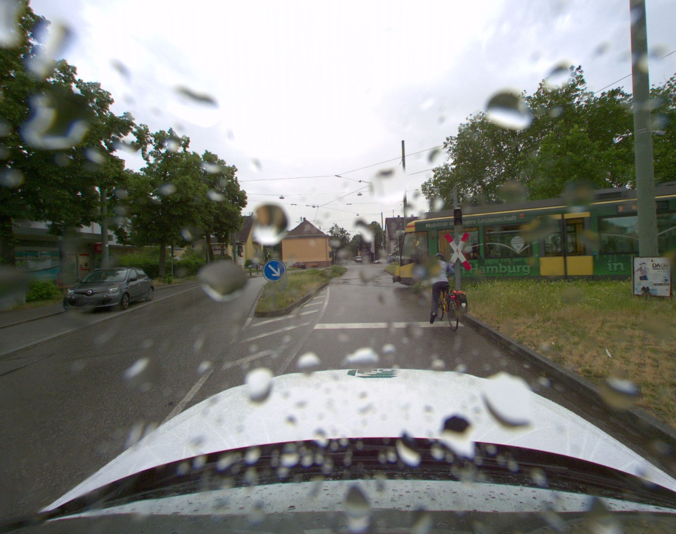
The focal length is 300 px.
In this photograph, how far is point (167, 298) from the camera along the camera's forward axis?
14944 mm

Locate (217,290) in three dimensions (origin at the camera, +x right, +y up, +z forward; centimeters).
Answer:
(-326, -63, 873)

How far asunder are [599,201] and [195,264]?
37.6 m

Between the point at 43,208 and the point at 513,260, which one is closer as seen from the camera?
the point at 513,260

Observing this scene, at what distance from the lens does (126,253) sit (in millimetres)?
33519

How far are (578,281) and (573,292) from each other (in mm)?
1486

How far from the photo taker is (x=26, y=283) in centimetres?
1303

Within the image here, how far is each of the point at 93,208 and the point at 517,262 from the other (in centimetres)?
2061

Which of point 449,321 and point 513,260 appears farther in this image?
point 513,260

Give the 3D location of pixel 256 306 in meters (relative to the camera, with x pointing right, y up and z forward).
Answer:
(-2.35, -1.14, 9.28)

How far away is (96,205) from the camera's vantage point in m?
17.0

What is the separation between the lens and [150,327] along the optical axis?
829cm

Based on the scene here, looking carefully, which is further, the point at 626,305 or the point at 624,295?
the point at 624,295

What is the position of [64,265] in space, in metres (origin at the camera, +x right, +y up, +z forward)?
(-18.86, 0.13, 23.02)

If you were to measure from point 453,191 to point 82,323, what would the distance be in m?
29.0

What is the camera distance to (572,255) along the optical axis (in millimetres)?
9401

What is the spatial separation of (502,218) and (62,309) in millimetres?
16464

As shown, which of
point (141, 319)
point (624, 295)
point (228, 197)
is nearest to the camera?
point (624, 295)

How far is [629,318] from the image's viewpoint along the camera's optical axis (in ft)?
16.9

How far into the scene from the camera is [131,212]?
930 inches

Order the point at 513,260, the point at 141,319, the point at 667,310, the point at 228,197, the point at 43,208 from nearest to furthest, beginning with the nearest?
the point at 667,310, the point at 141,319, the point at 513,260, the point at 43,208, the point at 228,197

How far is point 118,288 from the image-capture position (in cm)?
1172

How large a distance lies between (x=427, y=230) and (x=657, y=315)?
774 cm
